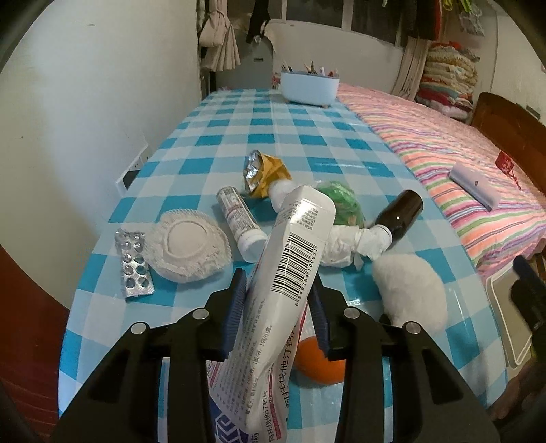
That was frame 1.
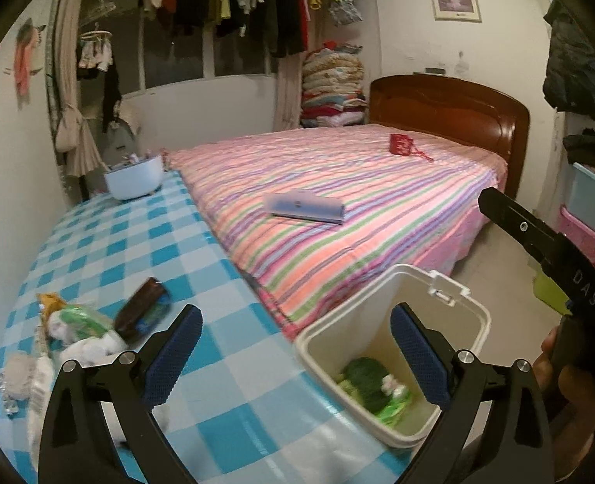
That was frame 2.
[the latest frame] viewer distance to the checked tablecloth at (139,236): 0.445 metres
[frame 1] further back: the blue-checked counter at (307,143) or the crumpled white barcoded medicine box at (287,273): the blue-checked counter
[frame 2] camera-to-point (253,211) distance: 0.503 metres
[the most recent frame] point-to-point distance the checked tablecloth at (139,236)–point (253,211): 0.266 metres
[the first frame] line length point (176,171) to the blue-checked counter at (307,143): 0.267 metres
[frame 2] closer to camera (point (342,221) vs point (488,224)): point (342,221)
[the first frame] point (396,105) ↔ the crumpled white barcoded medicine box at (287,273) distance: 1.201 metres
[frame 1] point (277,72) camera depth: 2.018 metres
